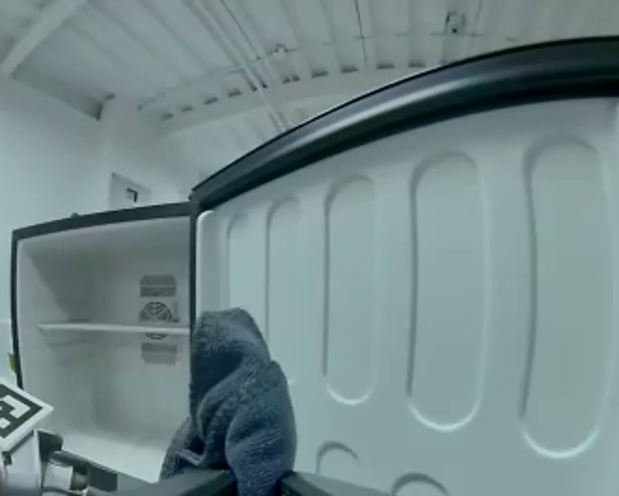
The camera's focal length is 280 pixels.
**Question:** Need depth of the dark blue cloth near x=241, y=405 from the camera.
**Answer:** 8.8 centimetres

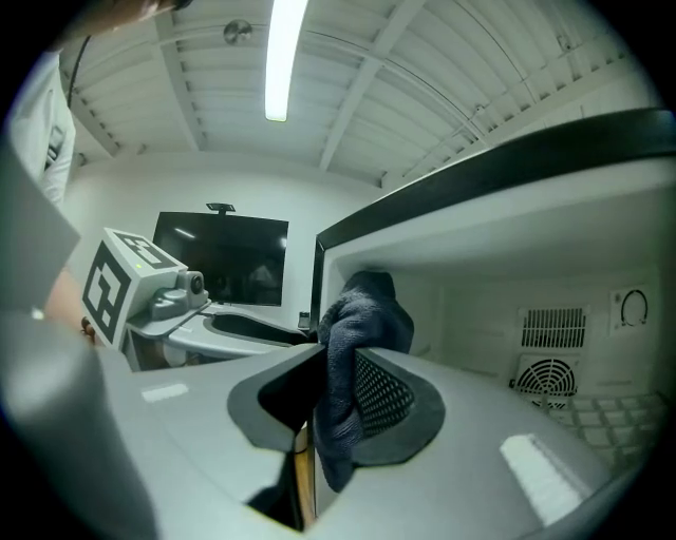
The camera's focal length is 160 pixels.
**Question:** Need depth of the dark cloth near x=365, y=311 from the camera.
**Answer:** 10.2 centimetres

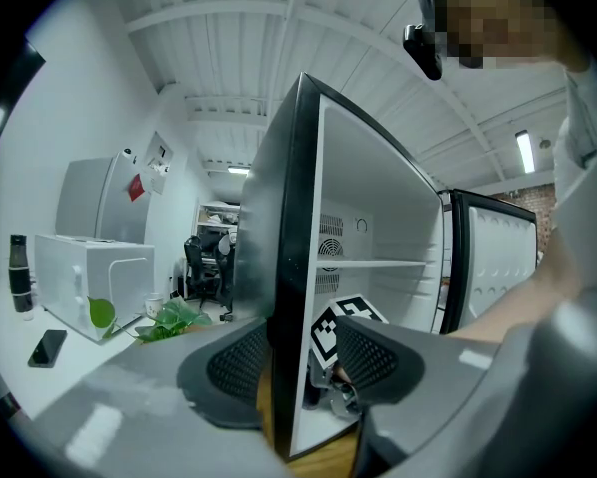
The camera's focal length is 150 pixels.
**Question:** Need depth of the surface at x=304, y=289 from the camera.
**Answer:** 9.7 centimetres

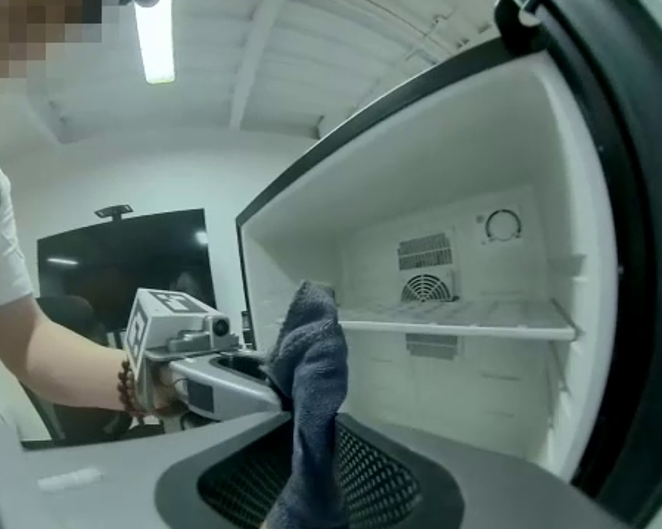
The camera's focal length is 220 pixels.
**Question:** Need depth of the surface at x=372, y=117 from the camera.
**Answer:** 16.0 centimetres

